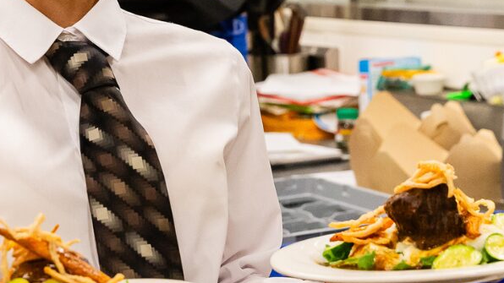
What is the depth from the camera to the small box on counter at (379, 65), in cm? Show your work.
Opposite edges: (358, 103), (421, 58)
Actual size parallel to the image plane ≈ 23.4 cm
Apparent size = √((421 - 358)² + (103 - 58)²) = 77 px
Focal length ≈ 1190 px
Depth = focal length × actual size / apparent size = 1190 × 23.4 / 77 = 361.6 cm
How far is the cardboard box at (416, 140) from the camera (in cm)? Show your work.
Opposite edges: (348, 139), (502, 152)
Actual size parallel to the image plane ≈ 33.7 cm
Apparent size = √((502 - 348)² + (152 - 139)²) = 155 px
Depth = focal length × actual size / apparent size = 1190 × 33.7 / 155 = 258.7 cm
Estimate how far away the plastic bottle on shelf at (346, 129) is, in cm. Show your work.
Opposite edges: (347, 106), (345, 151)
Actual size parallel to the image plane ≈ 13.2 cm
Apparent size = √((347 - 345)² + (151 - 106)²) = 45 px
Depth = focal length × actual size / apparent size = 1190 × 13.2 / 45 = 349.1 cm
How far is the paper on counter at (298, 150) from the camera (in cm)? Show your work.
Opposite edges: (266, 150), (341, 150)
Actual size parallel to the image plane ≈ 19.9 cm
Apparent size = 341 - 266 = 75 px
Depth = focal length × actual size / apparent size = 1190 × 19.9 / 75 = 315.7 cm
